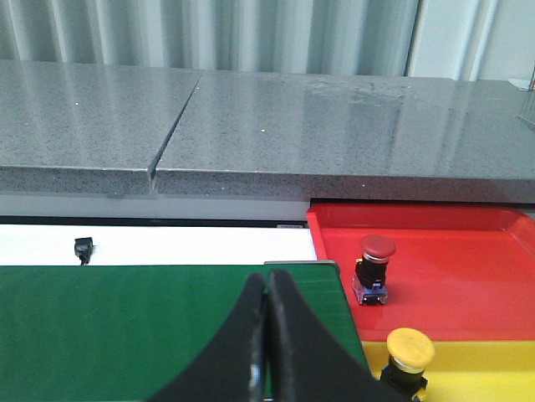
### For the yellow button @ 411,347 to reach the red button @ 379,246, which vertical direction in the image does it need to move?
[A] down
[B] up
B

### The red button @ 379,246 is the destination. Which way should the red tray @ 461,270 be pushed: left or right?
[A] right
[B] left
B

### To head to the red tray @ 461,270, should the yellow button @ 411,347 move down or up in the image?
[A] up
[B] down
A

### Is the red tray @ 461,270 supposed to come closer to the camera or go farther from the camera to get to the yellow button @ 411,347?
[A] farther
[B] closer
B

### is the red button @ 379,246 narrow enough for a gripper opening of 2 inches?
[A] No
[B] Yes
B

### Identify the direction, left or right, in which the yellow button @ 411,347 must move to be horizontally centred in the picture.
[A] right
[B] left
B

